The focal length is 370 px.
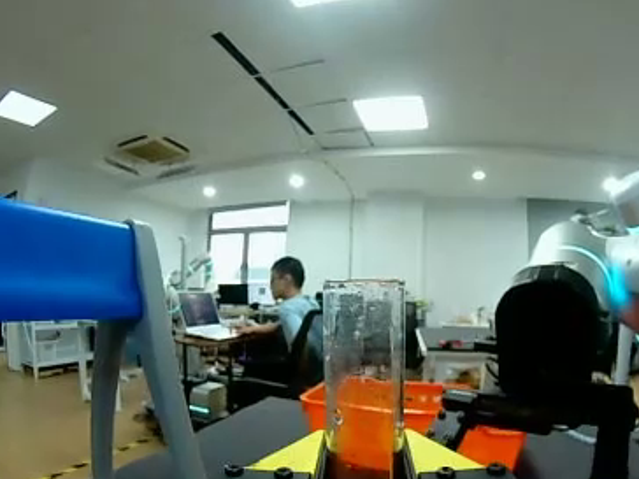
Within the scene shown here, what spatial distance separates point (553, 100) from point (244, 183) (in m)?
3.977

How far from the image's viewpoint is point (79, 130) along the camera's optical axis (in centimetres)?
323.2

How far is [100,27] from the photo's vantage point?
1.857m

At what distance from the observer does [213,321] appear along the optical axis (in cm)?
223.7

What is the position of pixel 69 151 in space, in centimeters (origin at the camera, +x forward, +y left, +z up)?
(370.0, 303.6, 117.2)

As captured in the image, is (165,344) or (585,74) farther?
(585,74)

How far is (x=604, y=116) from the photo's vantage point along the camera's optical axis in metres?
2.502

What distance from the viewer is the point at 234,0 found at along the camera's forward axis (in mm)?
1848

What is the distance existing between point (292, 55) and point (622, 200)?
2.392 metres

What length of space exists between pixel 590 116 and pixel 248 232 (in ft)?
16.612

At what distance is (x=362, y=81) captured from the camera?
2.765 meters

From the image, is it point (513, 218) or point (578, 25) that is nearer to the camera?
point (578, 25)

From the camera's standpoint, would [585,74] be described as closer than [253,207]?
Yes

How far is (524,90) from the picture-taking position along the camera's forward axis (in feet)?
8.230

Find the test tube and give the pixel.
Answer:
[366,367]

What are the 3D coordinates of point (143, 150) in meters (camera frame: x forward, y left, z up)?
(3.936, 2.061, 1.096)

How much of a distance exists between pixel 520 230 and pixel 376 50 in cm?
371.4

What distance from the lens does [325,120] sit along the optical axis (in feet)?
11.333
